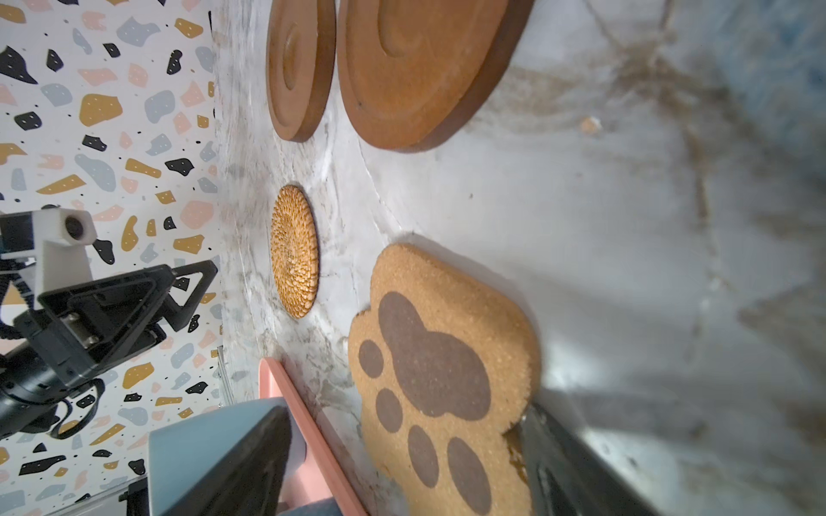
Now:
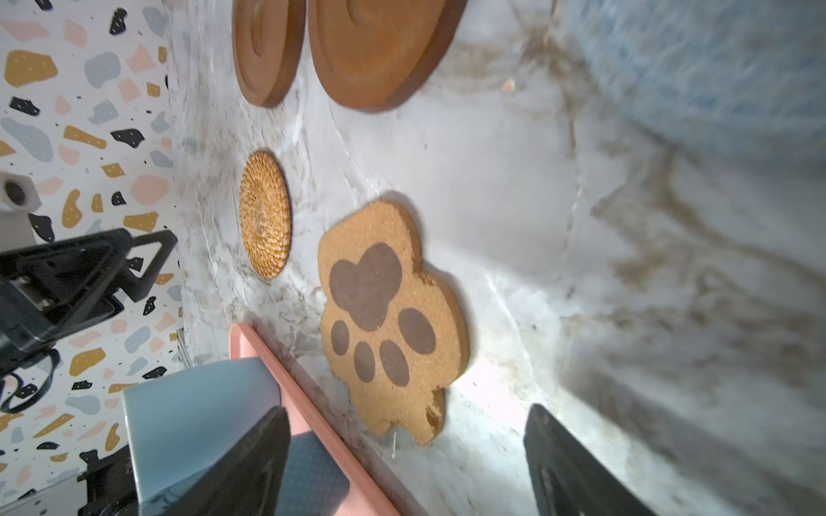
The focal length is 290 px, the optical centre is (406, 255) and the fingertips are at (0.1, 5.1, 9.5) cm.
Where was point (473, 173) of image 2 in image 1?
[537, 234]
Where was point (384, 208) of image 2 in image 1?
[418, 262]
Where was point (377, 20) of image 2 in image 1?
[413, 49]
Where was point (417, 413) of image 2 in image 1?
out of view
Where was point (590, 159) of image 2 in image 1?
[736, 237]
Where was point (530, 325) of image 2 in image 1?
[626, 457]
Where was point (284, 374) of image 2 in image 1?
[309, 422]
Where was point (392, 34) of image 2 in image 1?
[431, 64]
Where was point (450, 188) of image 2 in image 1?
[504, 249]
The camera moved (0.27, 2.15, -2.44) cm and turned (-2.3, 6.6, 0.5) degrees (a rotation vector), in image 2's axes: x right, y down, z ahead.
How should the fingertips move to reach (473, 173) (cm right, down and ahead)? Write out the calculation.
In image 1: (537, 234)
Lens distortion: small, but non-square pixels can throw off triangulation
Depth ~ 12.0 cm
Right of the camera ~ 2.8 cm
Down from the camera ~ -3.2 cm
From the fingertips = (right, down, depth) - fingertips = (2.8, -3.2, 12.0) - (0.1, 5.1, 9.5) = (2.7, -8.3, 2.5) cm
Between the fingers? no
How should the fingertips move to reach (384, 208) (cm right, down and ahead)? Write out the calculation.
In image 1: (418, 262)
Lens distortion: small, but non-square pixels can throw off triangulation
Depth ~ 14.8 cm
Right of the camera ~ -1.1 cm
Down from the camera ~ -2.2 cm
From the fingertips = (right, down, depth) - fingertips = (-1.1, -2.2, 14.8) - (0.1, 5.1, 9.5) = (-1.2, -7.3, 5.3) cm
Between the fingers? no
